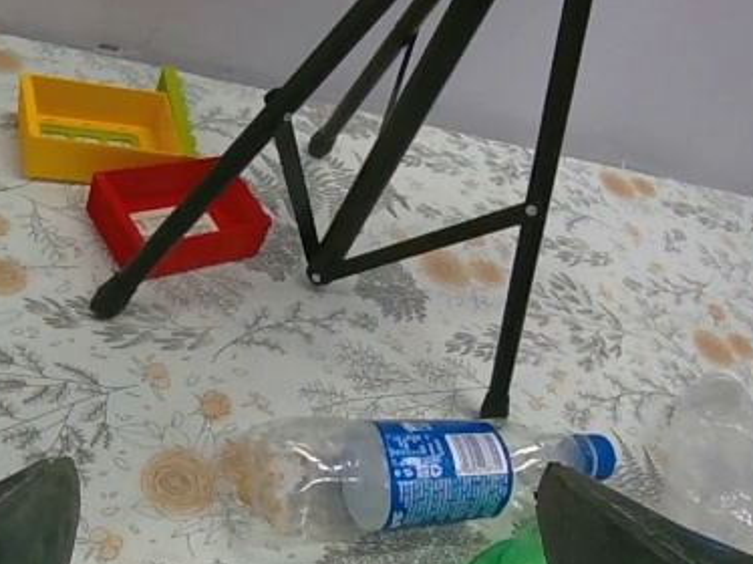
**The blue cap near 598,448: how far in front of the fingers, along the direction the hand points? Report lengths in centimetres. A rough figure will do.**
20

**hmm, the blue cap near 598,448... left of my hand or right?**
right

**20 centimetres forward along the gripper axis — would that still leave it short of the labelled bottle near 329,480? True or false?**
False.

